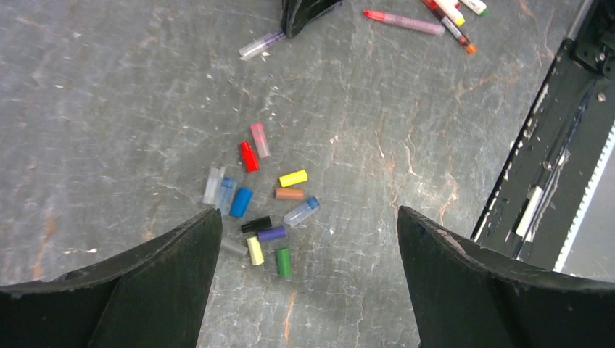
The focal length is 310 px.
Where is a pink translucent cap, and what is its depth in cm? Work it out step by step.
Location: (257, 127)
Edge pixels: (255, 123), (265, 156)
Span in pixels = √((265 - 255)² + (156 - 123)²) = 34 px
Physical span ≈ 3.9 cm
Depth = focal length · physical span / span in pixels = 310 · 3.9 / 34 = 35.6 cm
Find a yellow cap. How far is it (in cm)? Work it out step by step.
Location: (297, 177)
Edge pixels: (280, 182), (307, 174)
Span in pixels = √((307 - 280)² + (182 - 174)²) = 28 px
Physical span ≈ 3.2 cm
Depth = focal length · physical span / span in pixels = 310 · 3.2 / 28 = 35.4 cm
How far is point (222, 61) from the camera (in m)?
0.358
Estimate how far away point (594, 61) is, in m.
0.424
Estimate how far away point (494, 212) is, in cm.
39.8
